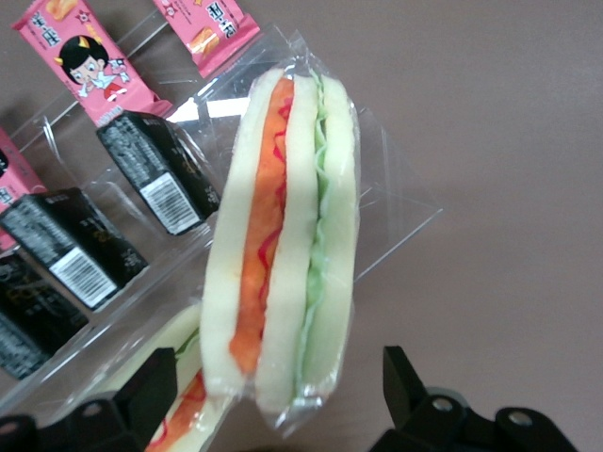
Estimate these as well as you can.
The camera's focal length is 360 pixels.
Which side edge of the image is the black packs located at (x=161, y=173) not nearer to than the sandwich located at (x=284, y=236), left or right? Right
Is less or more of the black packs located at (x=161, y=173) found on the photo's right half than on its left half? Less
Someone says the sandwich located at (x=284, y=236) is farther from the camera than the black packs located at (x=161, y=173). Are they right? No
